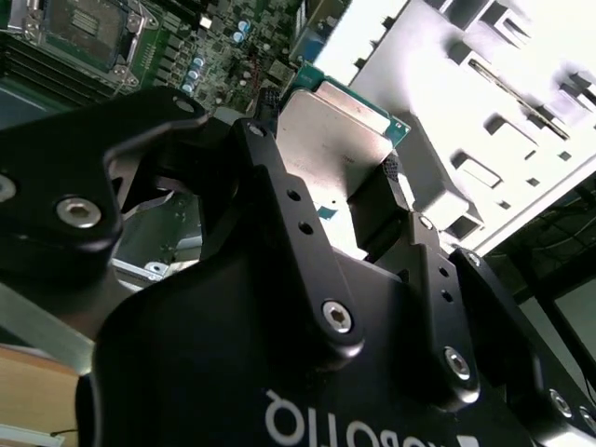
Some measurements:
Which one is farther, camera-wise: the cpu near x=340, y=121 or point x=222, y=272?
The cpu near x=340, y=121.
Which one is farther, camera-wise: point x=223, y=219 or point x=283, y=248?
Point x=223, y=219.
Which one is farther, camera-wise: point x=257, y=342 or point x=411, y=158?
Point x=411, y=158.
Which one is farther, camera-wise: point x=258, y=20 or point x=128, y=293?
Point x=258, y=20.
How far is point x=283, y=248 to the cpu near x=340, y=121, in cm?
~8.2 cm.
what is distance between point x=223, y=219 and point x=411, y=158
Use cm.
~25.5 cm.
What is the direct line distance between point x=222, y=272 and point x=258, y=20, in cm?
~28.6 cm.
